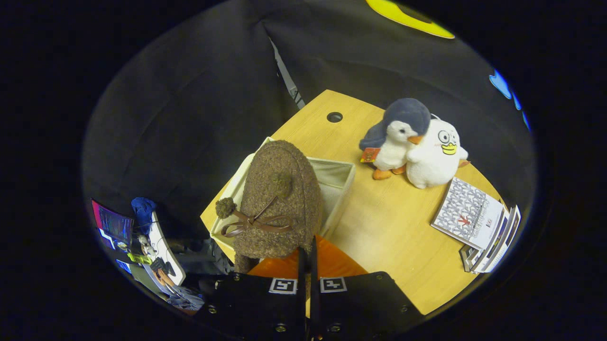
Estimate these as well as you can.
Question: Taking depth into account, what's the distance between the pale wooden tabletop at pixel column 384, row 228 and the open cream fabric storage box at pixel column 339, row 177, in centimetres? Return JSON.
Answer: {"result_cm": 19.6}

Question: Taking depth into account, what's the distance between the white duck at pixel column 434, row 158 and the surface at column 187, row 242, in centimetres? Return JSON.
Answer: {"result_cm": 176.0}

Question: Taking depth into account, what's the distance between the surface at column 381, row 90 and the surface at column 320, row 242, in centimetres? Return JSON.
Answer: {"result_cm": 62.2}

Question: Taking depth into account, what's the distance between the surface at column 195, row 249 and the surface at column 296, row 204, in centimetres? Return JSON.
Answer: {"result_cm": 169.1}

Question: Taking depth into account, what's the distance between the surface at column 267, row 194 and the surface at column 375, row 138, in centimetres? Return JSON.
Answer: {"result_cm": 27.9}

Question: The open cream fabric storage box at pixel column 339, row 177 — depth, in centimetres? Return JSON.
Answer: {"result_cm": 32.8}

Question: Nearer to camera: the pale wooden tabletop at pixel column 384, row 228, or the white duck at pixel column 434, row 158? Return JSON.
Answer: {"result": "white duck"}

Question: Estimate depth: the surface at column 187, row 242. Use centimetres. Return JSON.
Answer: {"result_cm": 100.5}

